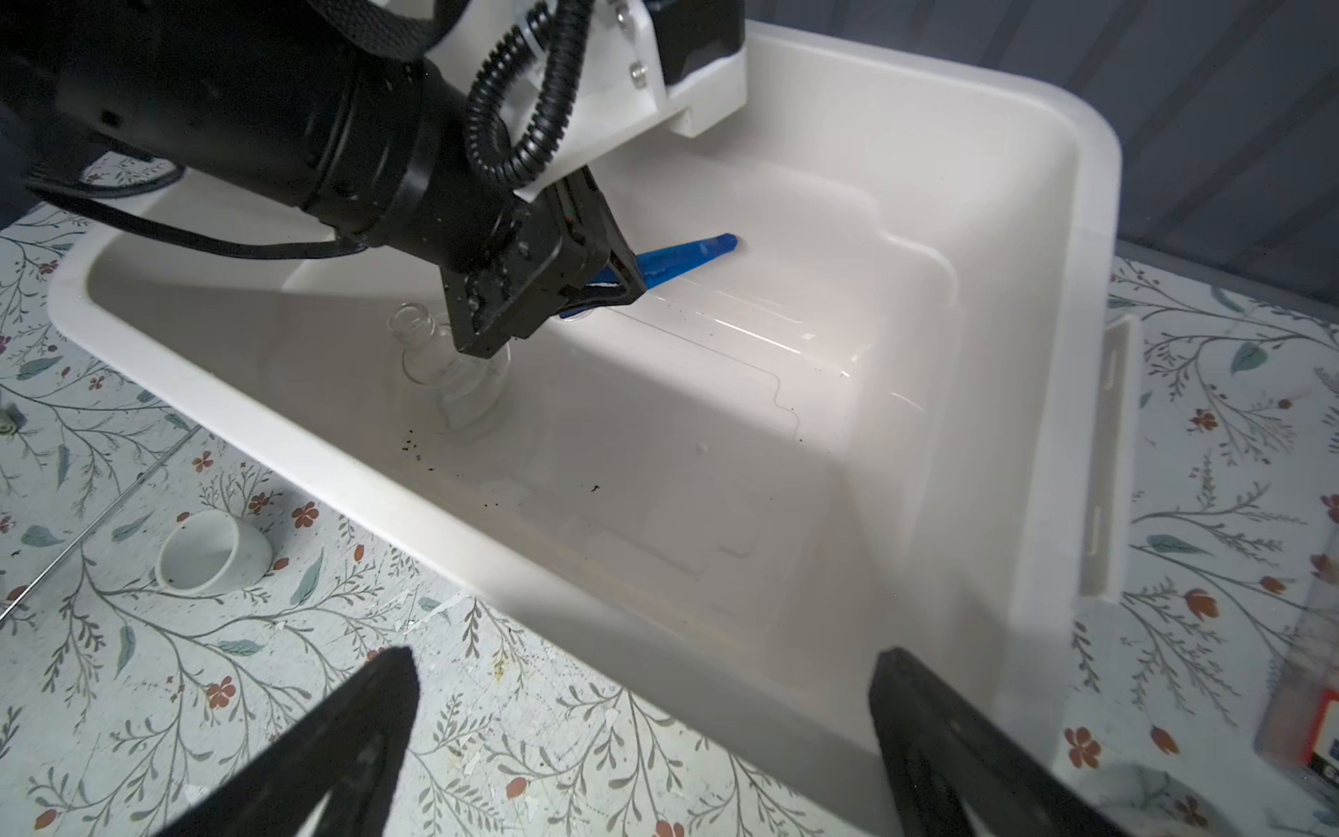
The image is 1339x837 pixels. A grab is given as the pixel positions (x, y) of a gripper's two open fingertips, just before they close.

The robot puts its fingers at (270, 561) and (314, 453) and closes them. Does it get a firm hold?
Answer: No

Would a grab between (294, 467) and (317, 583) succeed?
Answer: No

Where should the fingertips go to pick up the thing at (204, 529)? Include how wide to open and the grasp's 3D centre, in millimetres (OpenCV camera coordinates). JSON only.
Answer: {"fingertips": [[211, 619], [267, 504]], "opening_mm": 65, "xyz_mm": [-247, 87, 286]}

